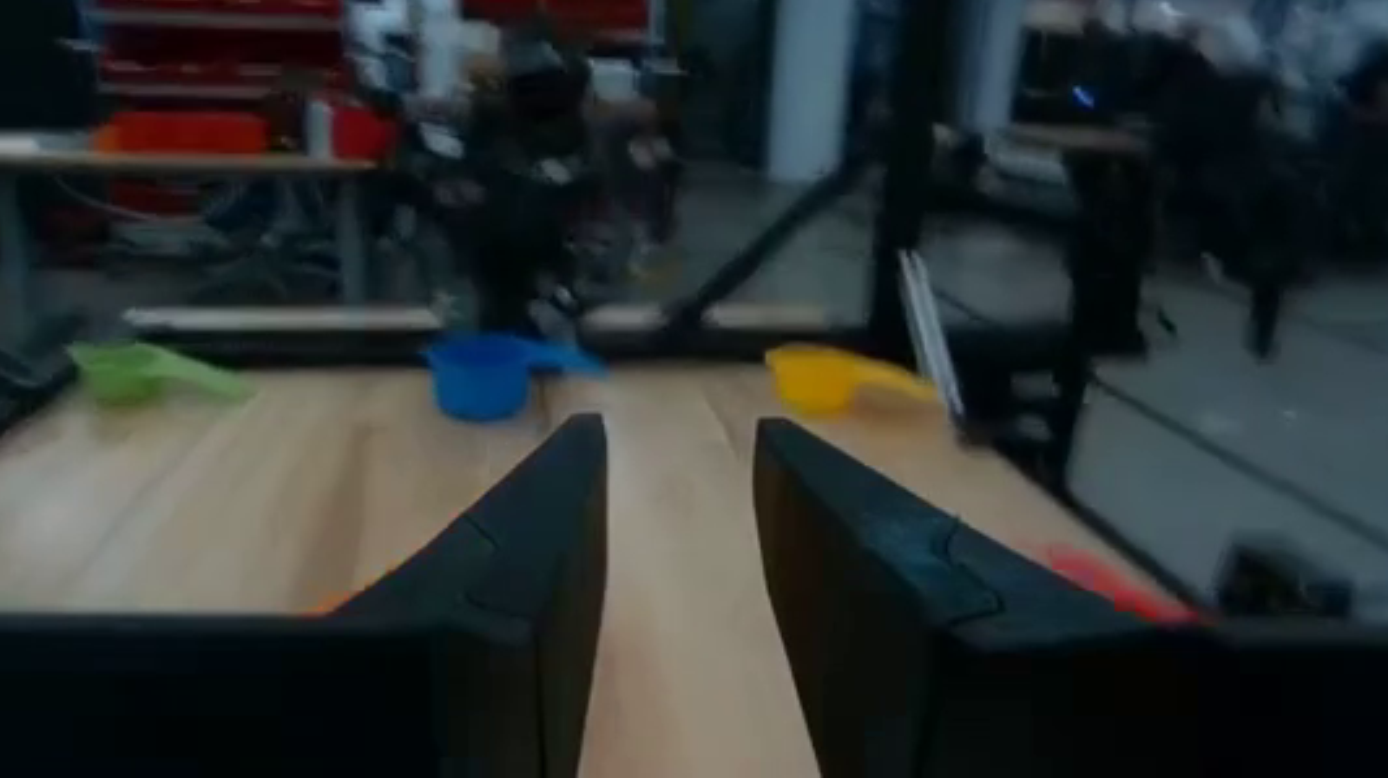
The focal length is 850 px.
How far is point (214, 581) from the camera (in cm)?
44.5
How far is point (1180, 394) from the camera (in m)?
3.135
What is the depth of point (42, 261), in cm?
375.2
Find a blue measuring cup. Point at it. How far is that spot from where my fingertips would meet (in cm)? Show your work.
Where the fingertips would meet: pixel (698, 465), depth ≈ 11.0 cm
Blue measuring cup: pixel (485, 365), depth ≈ 67.8 cm
Ahead = object depth − fingertip depth = 67.8 − 11.0 = 56.8 cm
Right of the fingertips ≈ -11.8 cm
Down from the fingertips ≈ 1.9 cm
Distance = √(ahead² + right² + down²) = √(56.8² + (-11.8)² + 1.9²) = 58.0 cm
